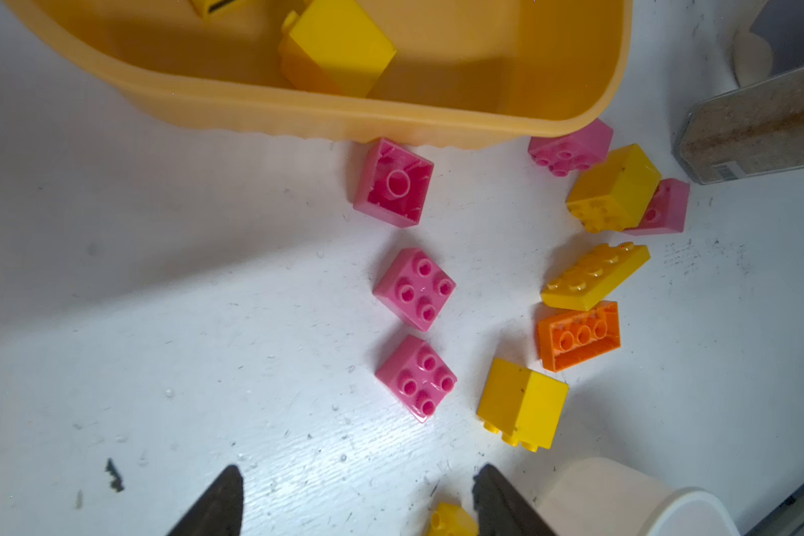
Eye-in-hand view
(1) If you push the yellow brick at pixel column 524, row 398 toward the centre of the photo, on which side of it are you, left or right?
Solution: Right.
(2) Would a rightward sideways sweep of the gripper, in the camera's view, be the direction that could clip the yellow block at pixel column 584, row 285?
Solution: Yes.
